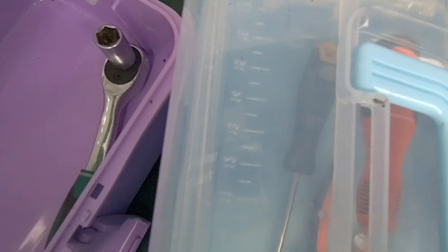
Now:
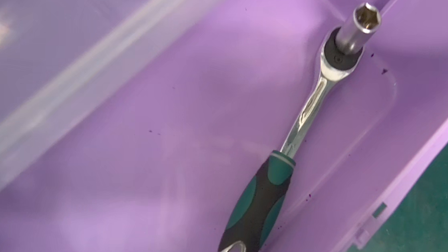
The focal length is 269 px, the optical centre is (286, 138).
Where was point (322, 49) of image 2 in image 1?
[103, 71]
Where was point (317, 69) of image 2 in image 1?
[109, 88]
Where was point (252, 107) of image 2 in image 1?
[60, 139]
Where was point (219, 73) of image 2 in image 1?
[23, 120]
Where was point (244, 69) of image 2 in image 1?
[45, 109]
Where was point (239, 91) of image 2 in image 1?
[45, 129]
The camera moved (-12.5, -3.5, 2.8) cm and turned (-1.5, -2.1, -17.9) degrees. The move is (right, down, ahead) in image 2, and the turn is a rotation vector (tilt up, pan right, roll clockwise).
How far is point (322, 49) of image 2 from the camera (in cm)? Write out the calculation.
Same point in image 1: (103, 71)
Lens distortion: small, but non-square pixels can throw off triangulation
Depth by eye: about 16.6 cm
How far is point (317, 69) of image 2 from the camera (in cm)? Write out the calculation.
Same point in image 1: (109, 88)
Lens distortion: small
Corrected for the turn = (109, 88) rotated by (1.5, 2.1, 17.9) degrees = (146, 32)
Disparity in x = 146 - 317 = -171 px
Pixels from centre = 146 - 286 = -140 px
Depth = (focal length * move right - pixels from centre * move ahead) / disparity = (269 * (-12.5) - (-140) * 2.8) / (-171) = (-3362.5 - (-392)) / (-171) = -2970.5 / (-171) = 17.4 cm
